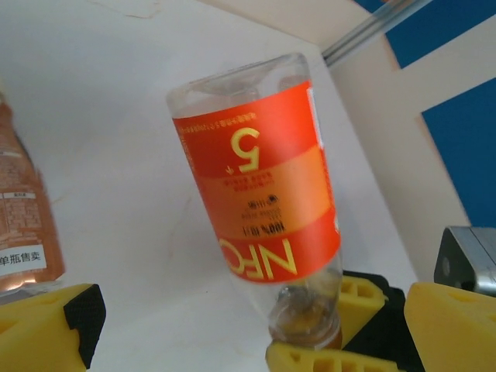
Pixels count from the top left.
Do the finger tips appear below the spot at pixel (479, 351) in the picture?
no

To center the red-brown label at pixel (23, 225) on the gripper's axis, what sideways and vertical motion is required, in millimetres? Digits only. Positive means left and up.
(134, -25)

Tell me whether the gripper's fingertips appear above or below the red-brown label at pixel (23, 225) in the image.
below

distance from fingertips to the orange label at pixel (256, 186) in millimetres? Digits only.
40

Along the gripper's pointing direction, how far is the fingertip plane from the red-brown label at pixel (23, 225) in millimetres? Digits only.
79

